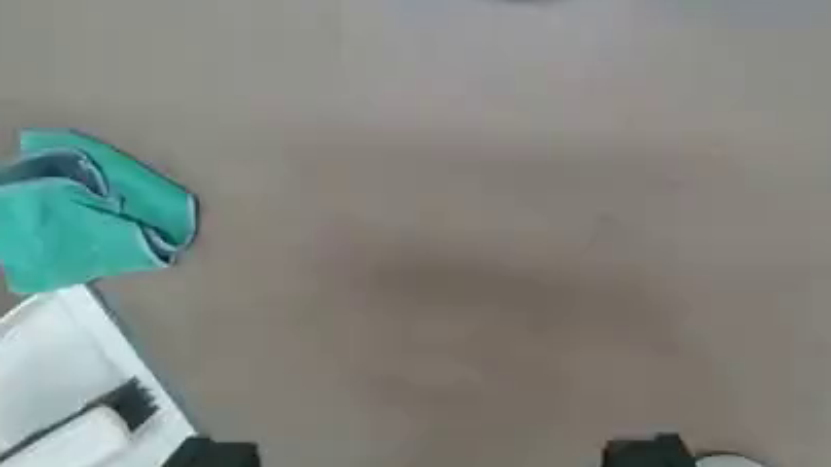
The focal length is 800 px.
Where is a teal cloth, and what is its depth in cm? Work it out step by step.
Location: (77, 212)
Edges: (67, 132), (96, 275)
Size in the image = √((96 - 67)² + (275 - 132)²) = 146 px
True size ≈ 10.7 cm
Distance from the camera = focal length · true size / size in the image = 800 · 10.7 / 146 = 58.6 cm
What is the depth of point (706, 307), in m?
0.625
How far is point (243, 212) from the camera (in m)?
0.607
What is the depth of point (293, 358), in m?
0.636
